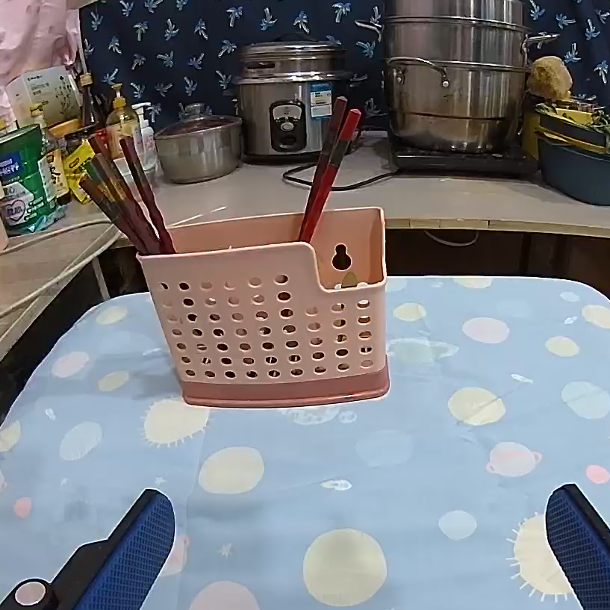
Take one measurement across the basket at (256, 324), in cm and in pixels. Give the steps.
Physical size: about 15.8 cm
Edges: (259, 216), (272, 405)
Size in pixels = sqrt((272 - 259)^2 + (405 - 216)^2) = 189 px
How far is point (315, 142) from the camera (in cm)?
85.1
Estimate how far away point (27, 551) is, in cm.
26.6
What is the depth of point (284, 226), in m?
0.36
